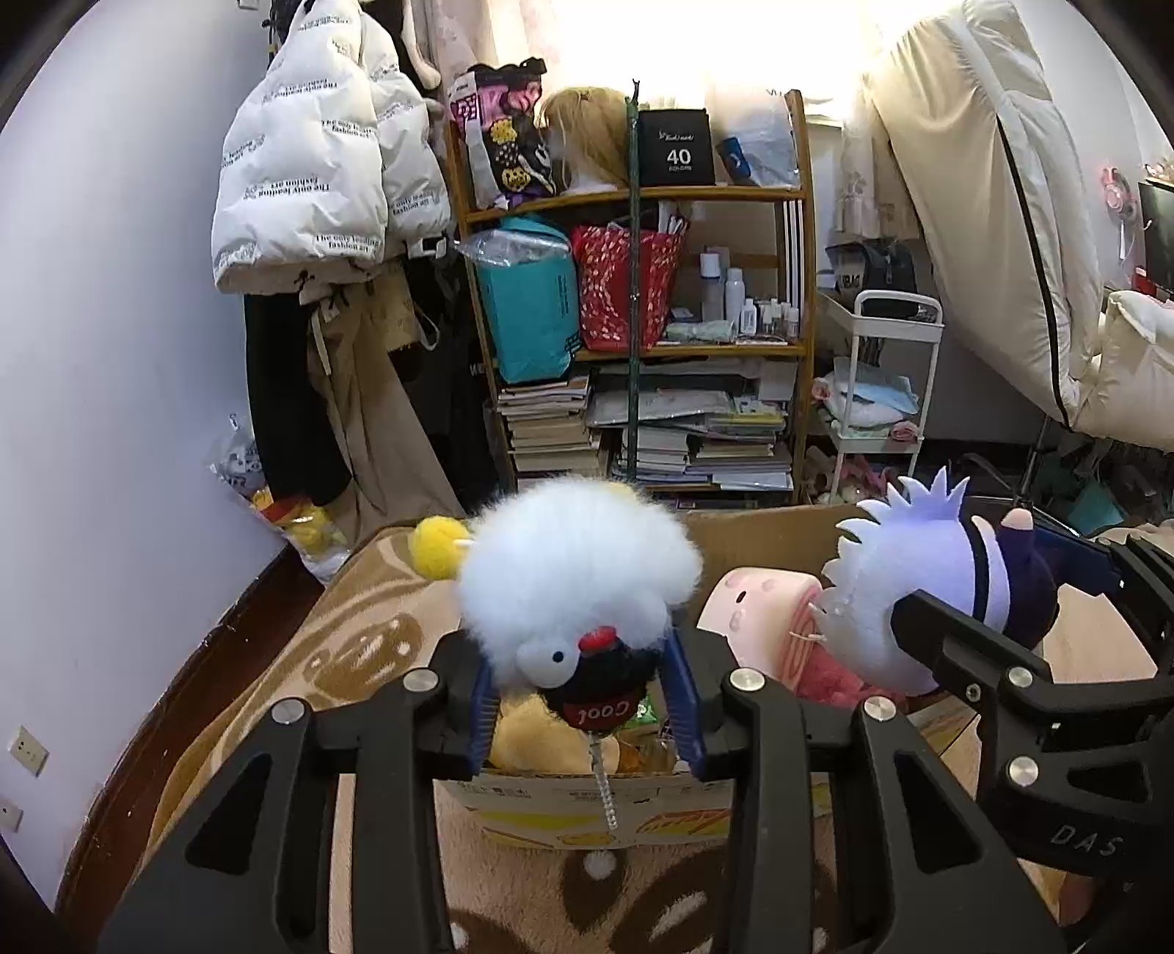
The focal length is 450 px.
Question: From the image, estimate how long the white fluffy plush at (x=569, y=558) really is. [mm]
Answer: 48 mm

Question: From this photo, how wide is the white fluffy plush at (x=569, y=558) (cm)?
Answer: 3.1 cm

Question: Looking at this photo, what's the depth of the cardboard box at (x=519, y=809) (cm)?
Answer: 13.9 cm

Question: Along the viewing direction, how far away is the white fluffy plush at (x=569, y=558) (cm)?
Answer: 8.4 cm

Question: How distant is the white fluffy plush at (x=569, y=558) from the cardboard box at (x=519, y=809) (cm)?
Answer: 12.7 cm

